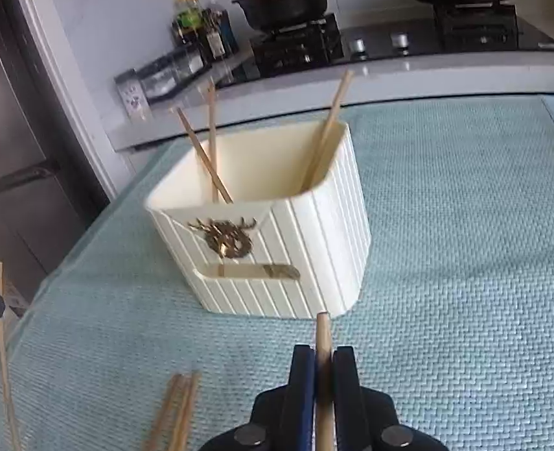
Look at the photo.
> Please tell me the depth of the spot at x=229, y=417 as seen from the camera. Round it.
28 cm.
> Please report the distance between the lens and the spot at x=260, y=131. Round it.
38 cm.
> In terms of distance to the camera, which is greater: the spot at x=519, y=429 or the spot at x=320, y=305?
The spot at x=320, y=305.
> Which of the spot at x=372, y=135 and the spot at x=120, y=149 is at the greater distance from the camera?
The spot at x=120, y=149.
> distance camera the spot at x=361, y=301
Round it.
34 cm.
> What distance is there between the spot at x=320, y=305 and the spot at x=361, y=301? Round it.
4 cm.
> What's the straight distance from the spot at x=229, y=417 over to the spot at x=120, y=149? Round it.
79 cm.
